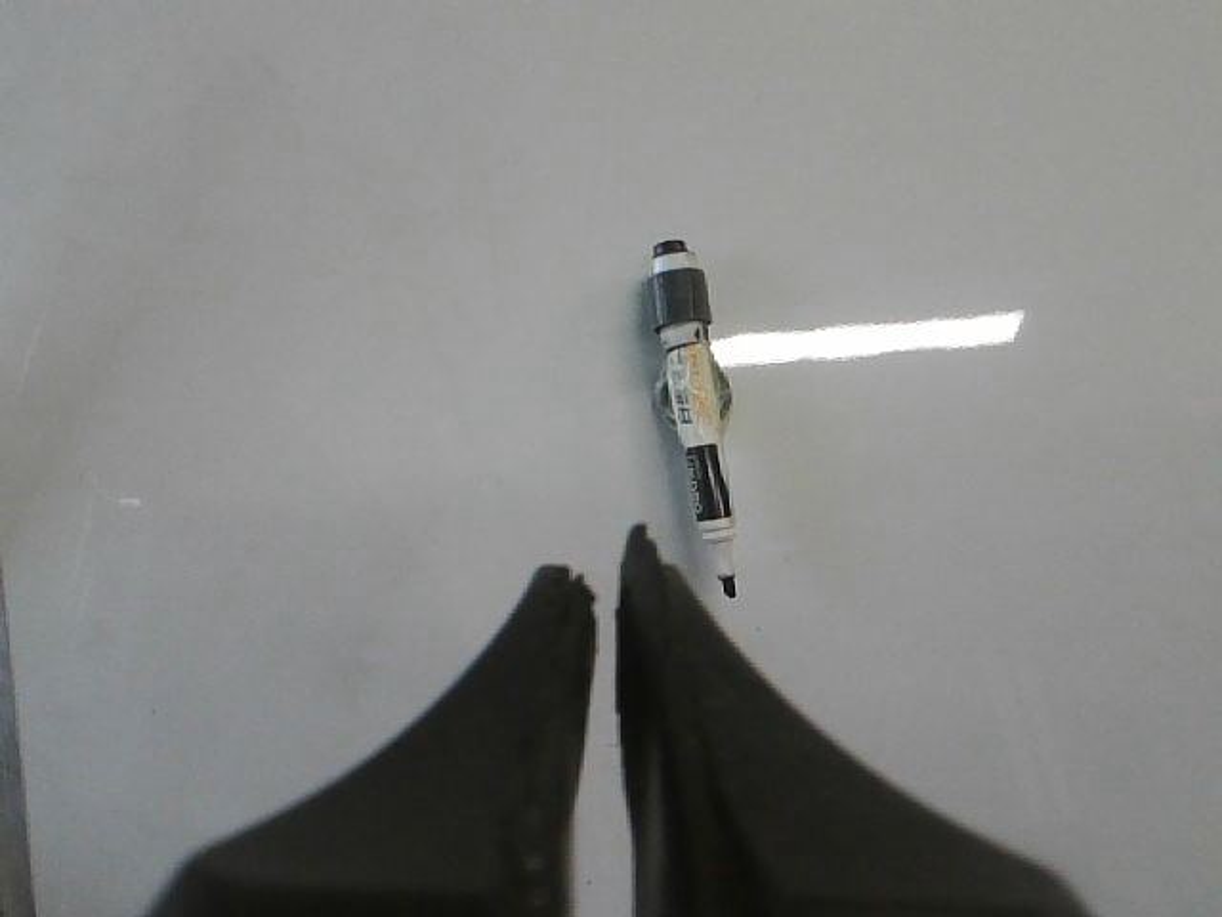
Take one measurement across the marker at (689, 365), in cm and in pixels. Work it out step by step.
Physical span ≈ 13.7 cm
Edge pixels: (670, 240), (725, 595)
Span in pixels = √((725 − 670)² + (595 − 240)²) = 359 px
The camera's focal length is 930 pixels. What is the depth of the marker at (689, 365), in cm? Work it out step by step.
Depth = focal length × physical span ÷ span in pixels = 930 × 13.7 ÷ 359 = 35.5 cm
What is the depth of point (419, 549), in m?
0.387
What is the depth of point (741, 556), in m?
0.384
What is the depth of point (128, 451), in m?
0.390
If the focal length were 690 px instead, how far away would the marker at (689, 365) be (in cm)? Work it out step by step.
Depth = focal length × physical span ÷ span in pixels = 690 × 13.7 ÷ 359 = 26.3 cm
